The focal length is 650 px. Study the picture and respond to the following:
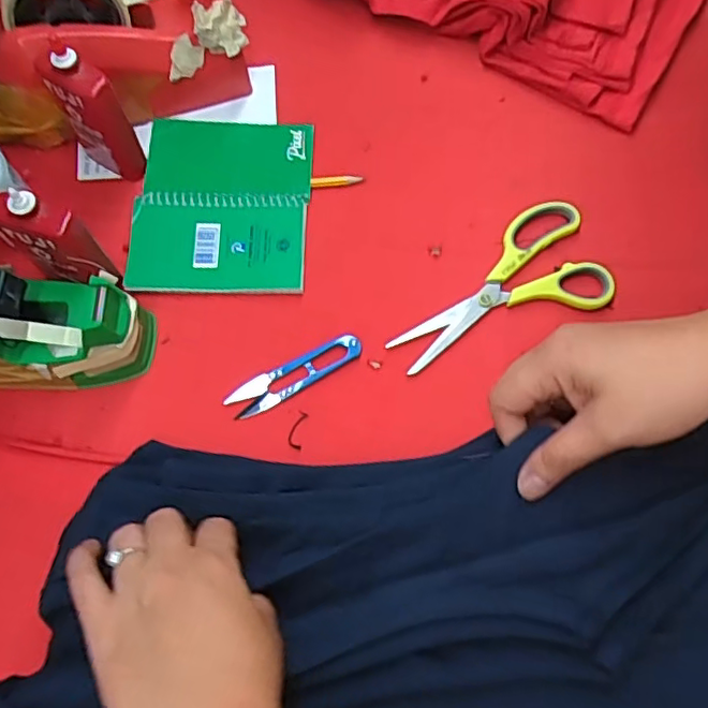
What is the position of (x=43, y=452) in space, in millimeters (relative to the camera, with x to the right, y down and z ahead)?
(-217, 69, 453)

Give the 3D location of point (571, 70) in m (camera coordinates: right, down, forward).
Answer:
(0.187, -0.244, 0.559)

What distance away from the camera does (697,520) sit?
0.384 m

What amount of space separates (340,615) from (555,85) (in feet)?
1.512

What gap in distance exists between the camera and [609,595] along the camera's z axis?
372mm

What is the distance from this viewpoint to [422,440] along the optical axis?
1.534ft

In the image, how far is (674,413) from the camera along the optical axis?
336 mm

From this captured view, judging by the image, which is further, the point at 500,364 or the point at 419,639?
the point at 500,364

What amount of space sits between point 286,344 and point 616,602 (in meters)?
0.274

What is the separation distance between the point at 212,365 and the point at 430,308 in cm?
16.9

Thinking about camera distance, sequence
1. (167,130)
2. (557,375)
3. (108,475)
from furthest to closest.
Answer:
(167,130) > (108,475) > (557,375)

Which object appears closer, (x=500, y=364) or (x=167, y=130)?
(x=500, y=364)

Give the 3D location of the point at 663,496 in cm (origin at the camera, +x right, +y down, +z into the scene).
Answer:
(18.4, 8.4, 38.5)

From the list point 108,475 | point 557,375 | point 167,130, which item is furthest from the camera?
point 167,130

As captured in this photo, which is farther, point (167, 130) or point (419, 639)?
point (167, 130)

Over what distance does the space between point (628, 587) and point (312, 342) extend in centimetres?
26.1

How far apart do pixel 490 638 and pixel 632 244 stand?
1.052ft

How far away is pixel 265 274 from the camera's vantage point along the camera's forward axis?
1.638 feet

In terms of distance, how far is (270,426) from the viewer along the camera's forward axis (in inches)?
18.13

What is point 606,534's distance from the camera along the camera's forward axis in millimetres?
380

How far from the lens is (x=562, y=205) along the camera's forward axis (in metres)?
0.516

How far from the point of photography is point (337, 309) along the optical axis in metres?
0.493

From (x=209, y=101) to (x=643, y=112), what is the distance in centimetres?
36.7
